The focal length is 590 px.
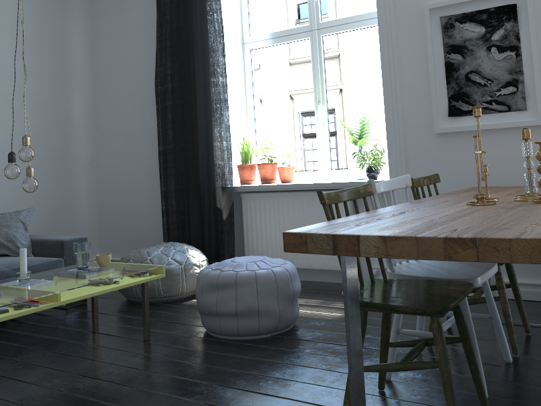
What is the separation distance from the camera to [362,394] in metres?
1.93

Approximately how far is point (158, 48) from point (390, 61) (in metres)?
2.18

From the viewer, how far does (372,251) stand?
1.70 metres

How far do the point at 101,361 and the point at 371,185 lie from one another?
64.5 inches

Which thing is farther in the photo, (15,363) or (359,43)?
(359,43)

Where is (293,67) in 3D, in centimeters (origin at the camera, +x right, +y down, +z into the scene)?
(21, -119, 512)

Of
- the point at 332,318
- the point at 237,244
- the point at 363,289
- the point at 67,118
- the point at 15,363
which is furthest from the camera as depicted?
the point at 67,118

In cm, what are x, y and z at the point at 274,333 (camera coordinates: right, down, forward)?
(2, 70, 337)

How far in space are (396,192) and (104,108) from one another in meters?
3.14

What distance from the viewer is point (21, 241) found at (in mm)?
4394

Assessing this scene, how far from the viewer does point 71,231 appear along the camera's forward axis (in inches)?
224

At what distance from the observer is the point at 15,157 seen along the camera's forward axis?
2866 mm

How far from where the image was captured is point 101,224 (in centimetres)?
592

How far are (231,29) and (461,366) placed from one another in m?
3.61

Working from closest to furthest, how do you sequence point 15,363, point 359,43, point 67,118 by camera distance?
point 15,363 < point 359,43 < point 67,118

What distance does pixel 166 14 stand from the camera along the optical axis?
5048 millimetres

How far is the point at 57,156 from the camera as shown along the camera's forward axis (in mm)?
5539

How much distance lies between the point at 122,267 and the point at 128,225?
398 centimetres

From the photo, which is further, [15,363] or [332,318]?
[332,318]

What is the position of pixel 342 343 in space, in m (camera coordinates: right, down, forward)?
(0.37, 0.70, 3.14)

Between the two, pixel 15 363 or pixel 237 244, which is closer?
pixel 15 363

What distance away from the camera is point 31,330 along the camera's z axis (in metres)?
3.79

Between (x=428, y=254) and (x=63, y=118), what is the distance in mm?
4737
